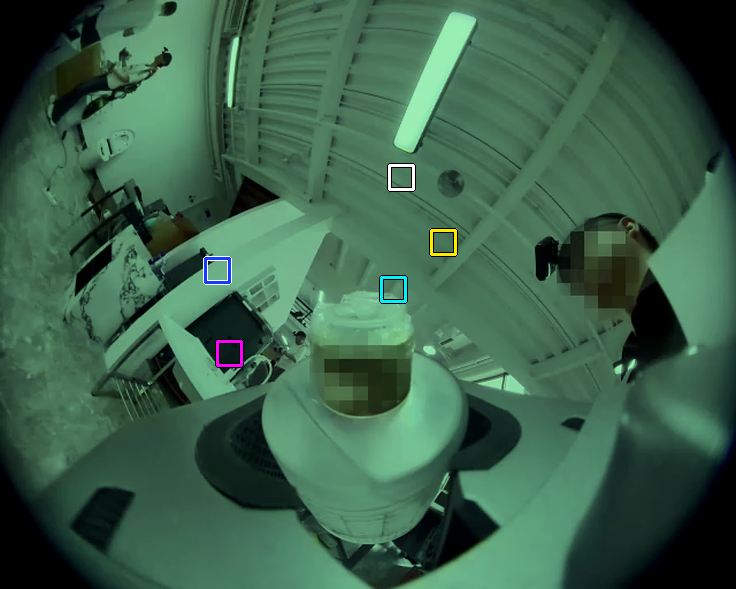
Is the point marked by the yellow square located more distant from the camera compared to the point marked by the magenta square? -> Yes.
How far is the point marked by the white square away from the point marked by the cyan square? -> Approximately 5.40 meters.
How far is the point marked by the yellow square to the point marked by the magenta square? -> Approximately 2.16 meters.
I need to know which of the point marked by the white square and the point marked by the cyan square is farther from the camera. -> The point marked by the cyan square.
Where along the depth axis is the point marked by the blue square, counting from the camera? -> Approximately 1.15 meters.
